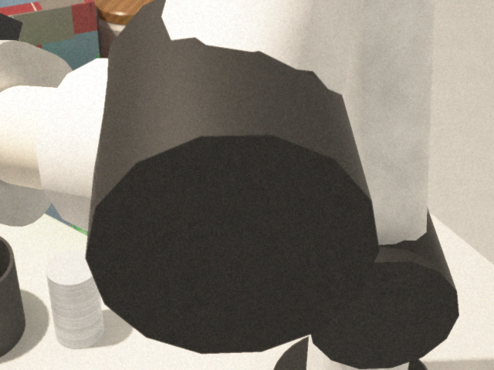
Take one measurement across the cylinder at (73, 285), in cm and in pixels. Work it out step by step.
Actual size ≈ 8.6 cm
Edge pixels: (68, 251), (83, 348)
Size in pixels = sqrt((83 - 68)^2 + (348 - 251)^2) = 98 px
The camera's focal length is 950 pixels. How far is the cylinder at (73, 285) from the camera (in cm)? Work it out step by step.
Depth = focal length * actual size / size in pixels = 950 * 8.6 / 98 = 83.4 cm
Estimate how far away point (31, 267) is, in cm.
89.8
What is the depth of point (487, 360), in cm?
81.3
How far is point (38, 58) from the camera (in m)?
0.463
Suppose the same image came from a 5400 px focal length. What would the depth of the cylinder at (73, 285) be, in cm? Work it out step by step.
Depth = focal length * actual size / size in pixels = 5400 * 8.6 / 98 = 473.9 cm
